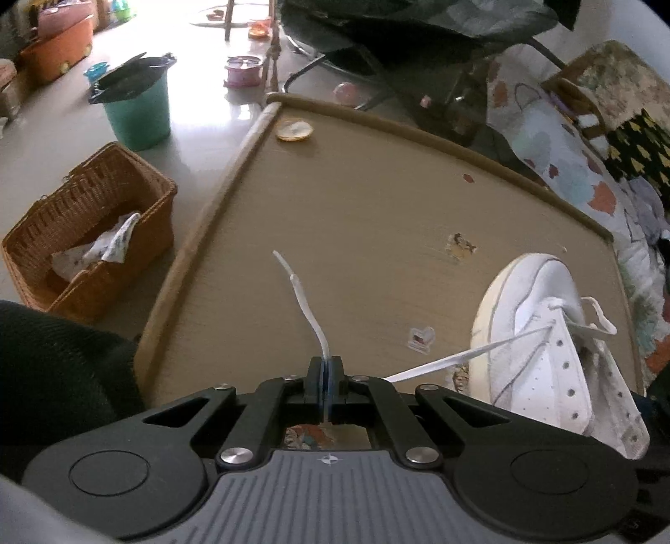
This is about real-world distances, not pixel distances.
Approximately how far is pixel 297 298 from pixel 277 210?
7.1 cm

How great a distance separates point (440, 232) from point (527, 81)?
1.079m

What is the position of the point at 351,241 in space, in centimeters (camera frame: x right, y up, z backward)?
(1.5, 3.5, -21.9)

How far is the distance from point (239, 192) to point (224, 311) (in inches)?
3.76

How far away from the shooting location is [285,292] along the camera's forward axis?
0.191 m

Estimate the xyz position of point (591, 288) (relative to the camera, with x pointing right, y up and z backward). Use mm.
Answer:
(294, 2, -264)

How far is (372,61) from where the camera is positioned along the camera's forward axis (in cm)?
61.4

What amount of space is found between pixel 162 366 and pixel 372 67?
31.00 inches

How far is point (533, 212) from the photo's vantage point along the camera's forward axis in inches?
11.49

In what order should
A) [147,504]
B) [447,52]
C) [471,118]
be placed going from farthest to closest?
[471,118], [447,52], [147,504]

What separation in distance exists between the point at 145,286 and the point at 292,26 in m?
0.680

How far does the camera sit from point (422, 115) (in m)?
1.182

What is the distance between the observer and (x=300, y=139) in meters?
0.255

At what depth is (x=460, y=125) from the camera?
1086mm

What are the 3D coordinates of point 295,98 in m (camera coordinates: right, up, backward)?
(-0.036, 0.197, -0.277)

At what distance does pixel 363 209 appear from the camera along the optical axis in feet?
0.772

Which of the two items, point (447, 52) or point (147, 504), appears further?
point (447, 52)

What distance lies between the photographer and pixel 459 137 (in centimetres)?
111.9

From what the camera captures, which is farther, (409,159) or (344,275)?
(409,159)

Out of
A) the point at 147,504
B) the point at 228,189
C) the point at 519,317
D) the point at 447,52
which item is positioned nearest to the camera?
the point at 147,504

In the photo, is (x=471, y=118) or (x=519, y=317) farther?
(x=471, y=118)

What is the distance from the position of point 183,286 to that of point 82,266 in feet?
2.042

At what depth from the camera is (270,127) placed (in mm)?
258
